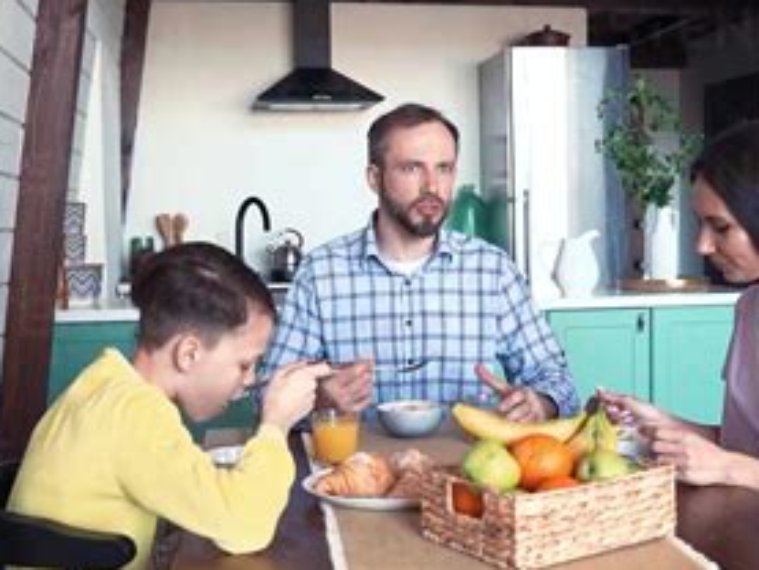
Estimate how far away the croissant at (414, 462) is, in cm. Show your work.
Opposite edges: (390, 462), (432, 462)
Actual size: about 5.7 cm
Size in the image = 432 - 390 = 42 px
Focal length: about 1120 px
Depth = focal length * actual size / size in the image = 1120 * 5.7 / 42 = 152.0 cm
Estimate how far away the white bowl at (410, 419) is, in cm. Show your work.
Opposite edges: (376, 414), (444, 414)
Actual size: about 11.4 cm
Size in the image = 444 - 376 = 68 px
Depth = focal length * actual size / size in the image = 1120 * 11.4 / 68 = 187.8 cm
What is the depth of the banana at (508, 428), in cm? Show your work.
Opposite edges: (451, 414), (580, 427)
Actual size: about 18.2 cm
Size in the image = sqrt((580 - 451)^2 + (427 - 414)^2) = 130 px
Depth = focal length * actual size / size in the image = 1120 * 18.2 / 130 = 156.8 cm
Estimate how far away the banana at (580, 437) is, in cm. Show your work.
Opposite edges: (595, 411), (571, 451)
Actual size: about 5.7 cm
Size in the image = sqrt((595 - 571)^2 + (451 - 411)^2) = 47 px
Depth = focal length * actual size / size in the image = 1120 * 5.7 / 47 = 135.8 cm
